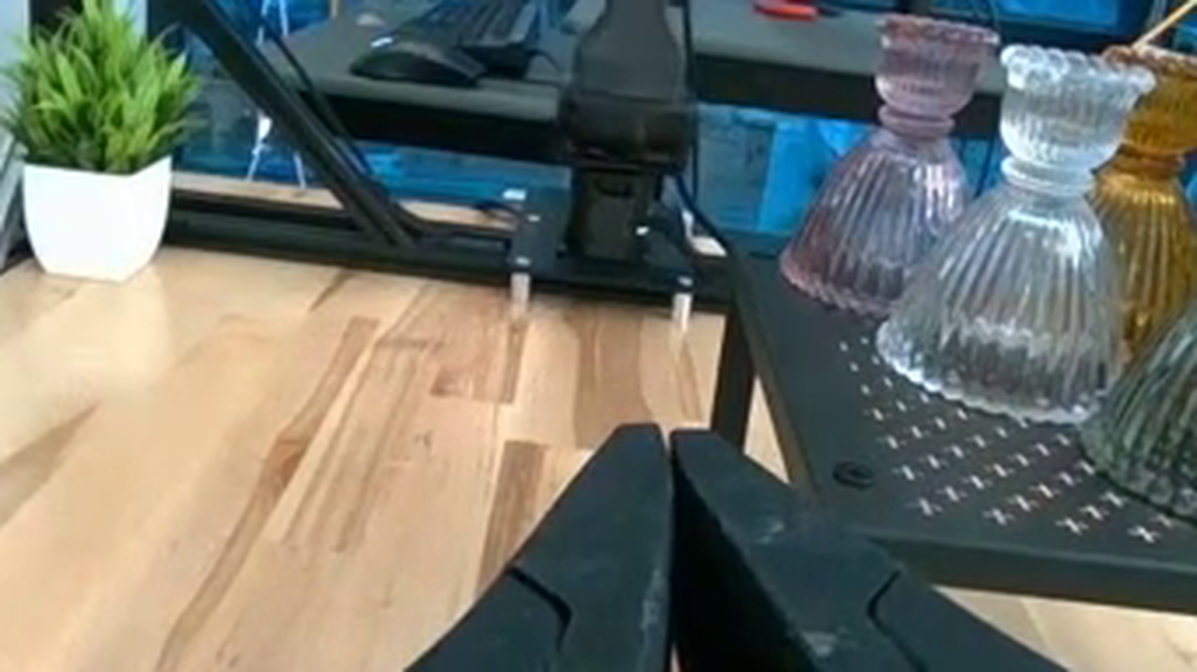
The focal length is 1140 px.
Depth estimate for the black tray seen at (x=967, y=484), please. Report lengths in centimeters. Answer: approximately 25.8 cm
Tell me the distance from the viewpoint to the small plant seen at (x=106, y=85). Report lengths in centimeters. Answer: approximately 66.1 cm
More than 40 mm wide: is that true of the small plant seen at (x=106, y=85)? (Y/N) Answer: Y
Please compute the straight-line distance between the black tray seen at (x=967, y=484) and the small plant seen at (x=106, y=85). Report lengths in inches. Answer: approximately 22.2 in
